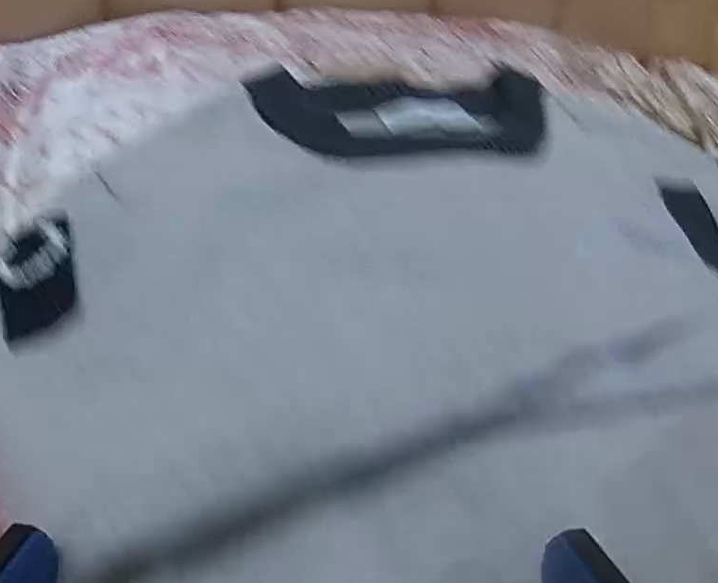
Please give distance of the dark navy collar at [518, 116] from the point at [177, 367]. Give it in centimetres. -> 18.3 centimetres.
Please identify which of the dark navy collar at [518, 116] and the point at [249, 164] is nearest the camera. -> The point at [249, 164].
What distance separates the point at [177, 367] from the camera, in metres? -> 0.141 metres.
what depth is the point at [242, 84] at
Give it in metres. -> 0.229 metres.
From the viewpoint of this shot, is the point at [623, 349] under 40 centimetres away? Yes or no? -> Yes.
